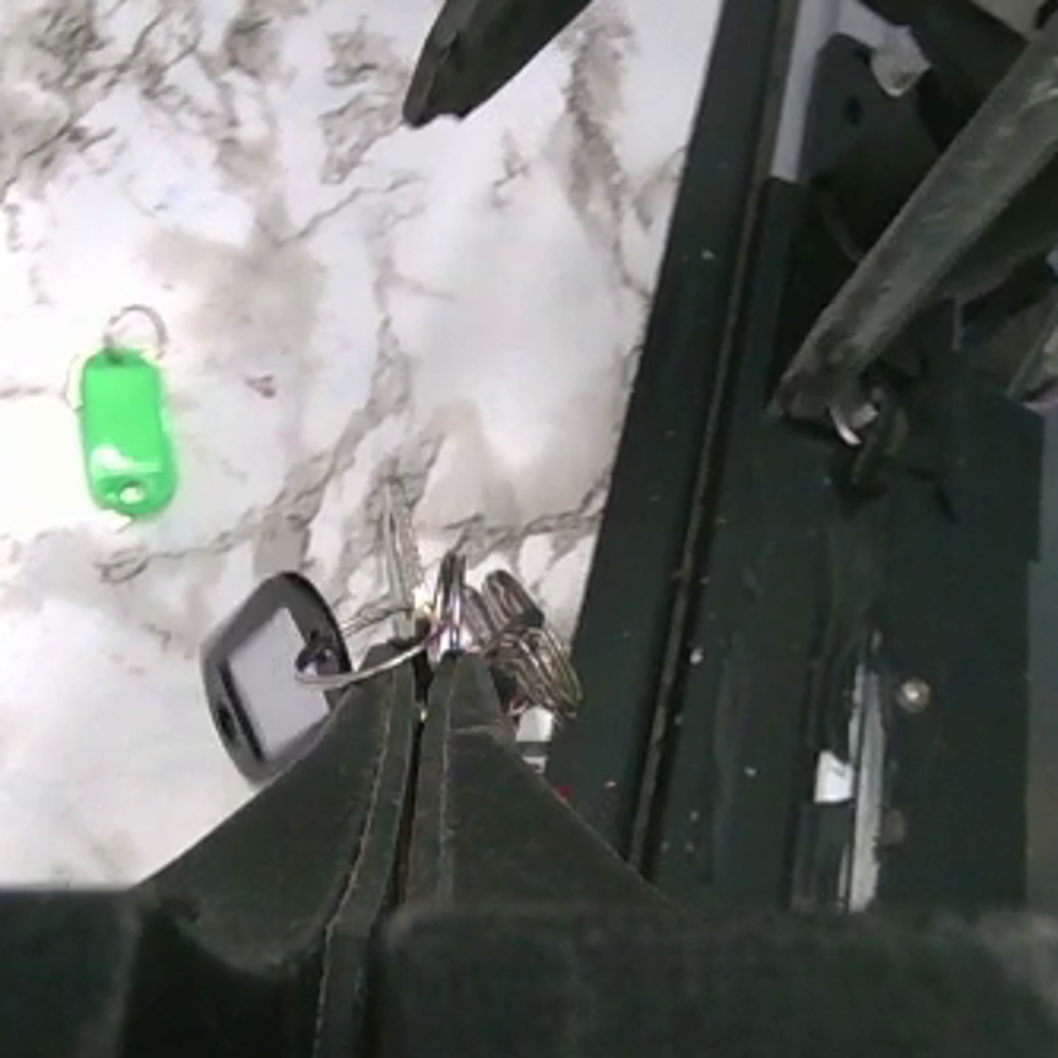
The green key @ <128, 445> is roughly 2.1 centimetres across.
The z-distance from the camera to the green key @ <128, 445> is 32.5 centimetres.
